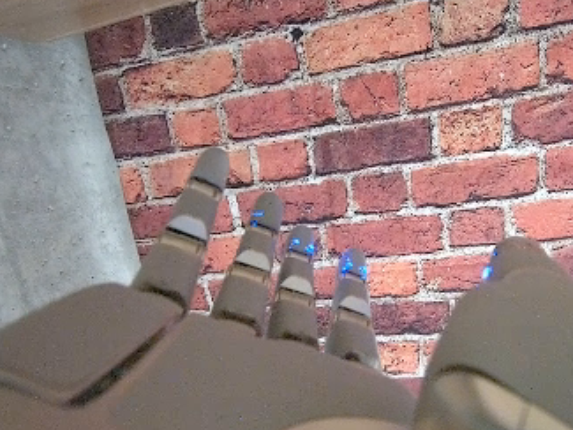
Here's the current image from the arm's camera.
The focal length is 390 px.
### depth check: the surface at <140, 60> vs the surface at <457, 155>, which is farther
The surface at <140, 60> lies farther out.

### For this image, determine the depth of the surface at <394, 325>. In centimeters, please. No need to be exact.
Roughly 65 cm.

### What's the camera depth reading for the surface at <23, 178> (centimeters)? No need to be exact.
The camera is 68 cm from the surface at <23, 178>.

### Depth estimate for the surface at <148, 53>, please. In centimeters, please. No need to be exact.
About 68 cm from the camera.

### Estimate how far from the lens the surface at <288, 201> is. In centimeters, please. No need to be exact.
Roughly 66 cm.

### how far away is the surface at <14, 60> from the camera in this shot
In centimeters, please. No need to be exact.
It's roughly 70 cm from the lens.

